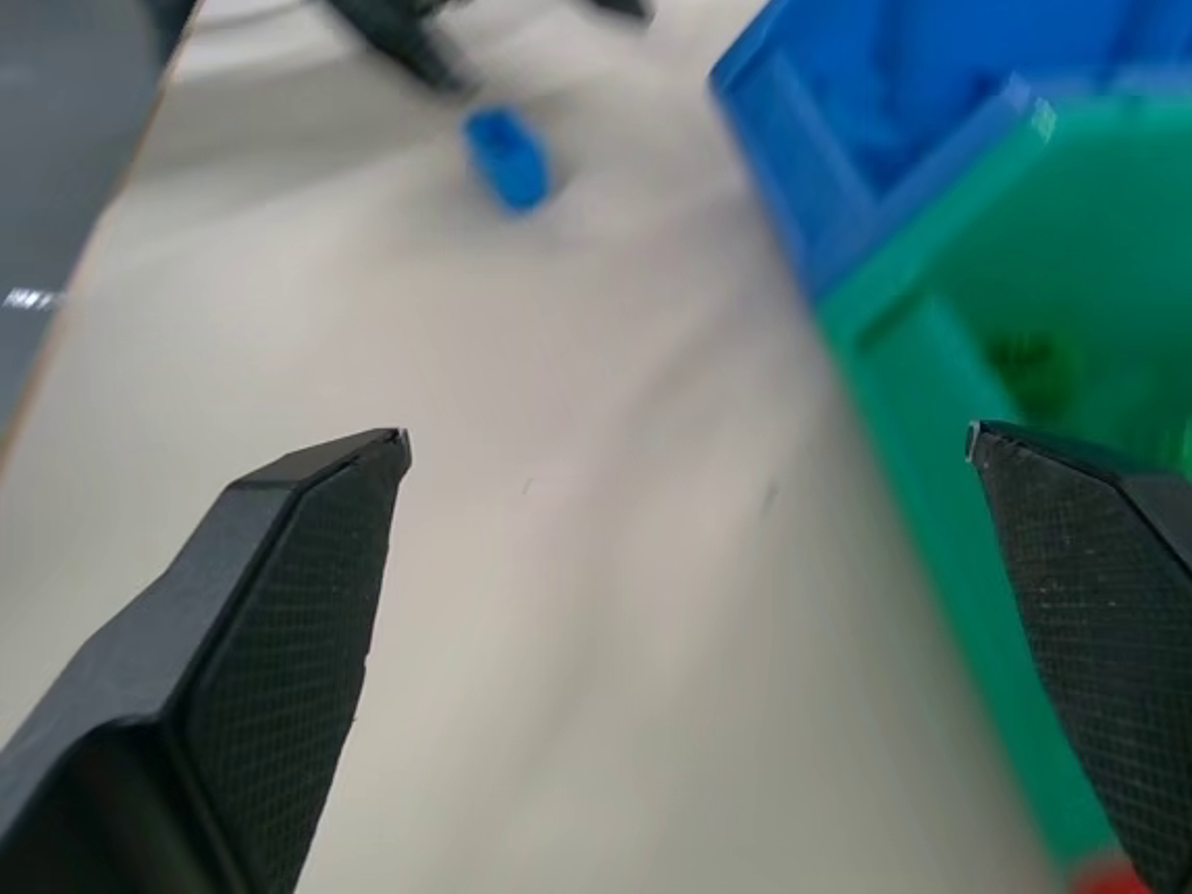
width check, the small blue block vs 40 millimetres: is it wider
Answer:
no
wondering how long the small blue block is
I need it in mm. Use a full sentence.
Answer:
The overall length of the small blue block works out to 36 millimetres.
